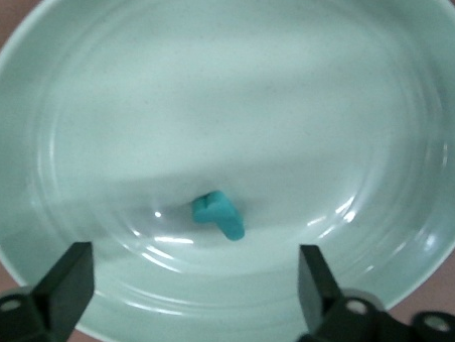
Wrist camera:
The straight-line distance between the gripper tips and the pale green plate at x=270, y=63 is 3in.
